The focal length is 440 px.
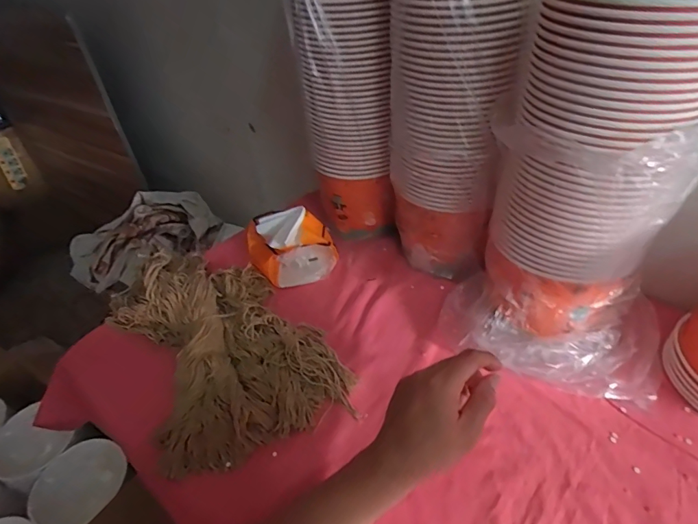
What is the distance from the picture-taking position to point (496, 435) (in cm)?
48.6

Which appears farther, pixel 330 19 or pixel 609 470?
pixel 330 19

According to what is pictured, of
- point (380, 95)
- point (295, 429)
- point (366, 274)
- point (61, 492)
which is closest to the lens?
point (295, 429)

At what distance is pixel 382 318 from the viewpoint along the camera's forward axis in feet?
2.051

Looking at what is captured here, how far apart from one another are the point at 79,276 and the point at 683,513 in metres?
1.295

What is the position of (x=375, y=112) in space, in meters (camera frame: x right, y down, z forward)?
(0.037, -0.206, 0.605)

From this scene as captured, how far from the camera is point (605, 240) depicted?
16.00 inches

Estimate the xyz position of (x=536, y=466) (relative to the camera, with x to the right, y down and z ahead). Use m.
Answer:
(0.196, 0.213, 0.456)

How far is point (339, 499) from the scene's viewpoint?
1.250 feet

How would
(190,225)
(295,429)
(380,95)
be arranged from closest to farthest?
(295,429) < (380,95) < (190,225)

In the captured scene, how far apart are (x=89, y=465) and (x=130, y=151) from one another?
1061 millimetres

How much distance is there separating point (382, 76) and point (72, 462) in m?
0.890

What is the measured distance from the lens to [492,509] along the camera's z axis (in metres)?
0.429

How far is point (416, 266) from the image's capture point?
0.683 metres

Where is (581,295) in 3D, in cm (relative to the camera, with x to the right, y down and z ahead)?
(24.7, 3.5, 46.6)

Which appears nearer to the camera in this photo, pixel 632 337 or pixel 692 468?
pixel 692 468

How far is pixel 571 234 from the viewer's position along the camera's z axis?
1.390 feet

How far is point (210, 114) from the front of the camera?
1.384 metres

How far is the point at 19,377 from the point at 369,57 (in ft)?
3.514

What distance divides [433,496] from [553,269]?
266 mm

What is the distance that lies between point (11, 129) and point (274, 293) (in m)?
1.821

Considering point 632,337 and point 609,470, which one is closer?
point 609,470

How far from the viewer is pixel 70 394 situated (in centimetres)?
60.9
